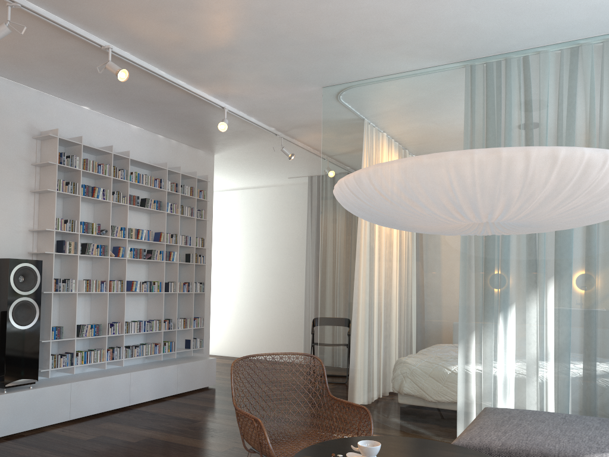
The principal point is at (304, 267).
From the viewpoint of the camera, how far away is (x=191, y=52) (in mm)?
3693

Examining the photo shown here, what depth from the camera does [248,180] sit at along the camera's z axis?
8109 mm

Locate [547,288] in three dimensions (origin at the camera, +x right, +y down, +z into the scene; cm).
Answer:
(159, 13, 343)

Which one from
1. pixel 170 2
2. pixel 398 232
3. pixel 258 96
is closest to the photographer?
pixel 170 2

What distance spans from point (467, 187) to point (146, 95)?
137 inches

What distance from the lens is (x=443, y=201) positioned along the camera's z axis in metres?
2.06

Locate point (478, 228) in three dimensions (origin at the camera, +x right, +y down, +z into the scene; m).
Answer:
(0.88, -0.20, 2.66)

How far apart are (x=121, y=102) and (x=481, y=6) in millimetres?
3164

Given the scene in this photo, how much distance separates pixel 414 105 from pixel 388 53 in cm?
44

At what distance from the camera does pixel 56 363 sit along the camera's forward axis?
174 inches

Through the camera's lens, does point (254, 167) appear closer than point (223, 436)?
No

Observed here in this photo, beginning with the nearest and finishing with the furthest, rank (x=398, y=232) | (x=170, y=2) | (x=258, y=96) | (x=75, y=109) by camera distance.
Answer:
(x=170, y=2)
(x=398, y=232)
(x=258, y=96)
(x=75, y=109)

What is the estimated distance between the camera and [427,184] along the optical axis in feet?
6.54

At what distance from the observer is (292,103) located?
4.70 m

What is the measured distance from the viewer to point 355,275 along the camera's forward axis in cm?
409

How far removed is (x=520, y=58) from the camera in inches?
141

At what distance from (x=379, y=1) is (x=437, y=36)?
1.92 feet

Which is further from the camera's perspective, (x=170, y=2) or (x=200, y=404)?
(x=200, y=404)

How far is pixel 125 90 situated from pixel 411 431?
141 inches

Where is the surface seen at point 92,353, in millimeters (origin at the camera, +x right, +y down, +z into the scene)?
(-1901, 762, 4715)

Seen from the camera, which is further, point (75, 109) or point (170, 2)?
point (75, 109)

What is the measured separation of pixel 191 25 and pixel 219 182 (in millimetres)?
5019

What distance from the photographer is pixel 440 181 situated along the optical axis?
6.41 ft
